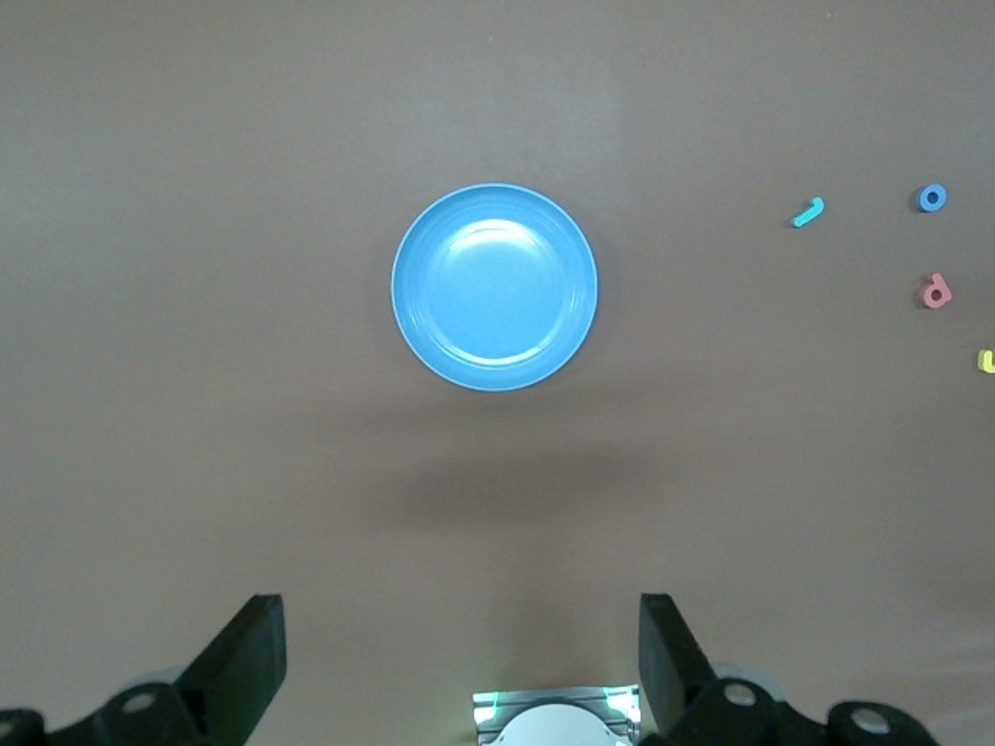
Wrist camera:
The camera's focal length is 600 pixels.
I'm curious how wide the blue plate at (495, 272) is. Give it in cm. Approximately 19.6 cm.
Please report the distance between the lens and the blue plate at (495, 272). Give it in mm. Approximately 591 mm.
